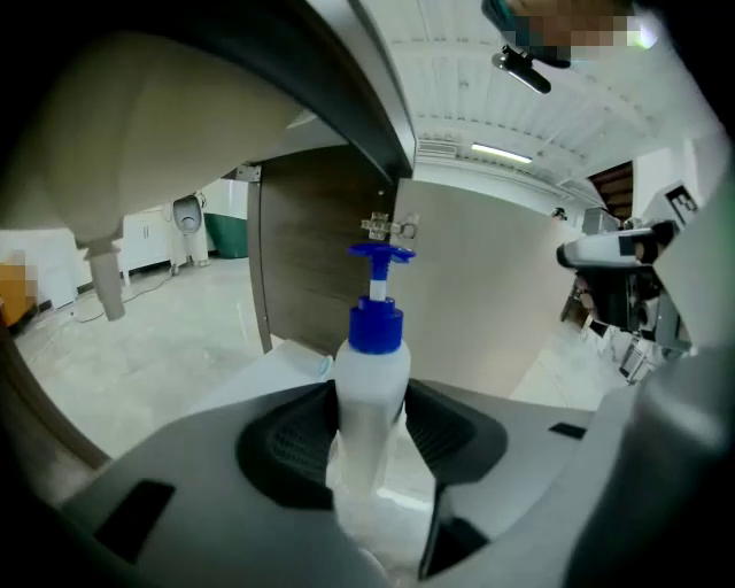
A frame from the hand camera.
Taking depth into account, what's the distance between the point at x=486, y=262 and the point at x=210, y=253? Around 3289 mm
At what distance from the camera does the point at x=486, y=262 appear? Around 246 mm
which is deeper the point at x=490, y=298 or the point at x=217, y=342 The point at x=217, y=342
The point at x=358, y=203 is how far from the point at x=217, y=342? Around 912 mm
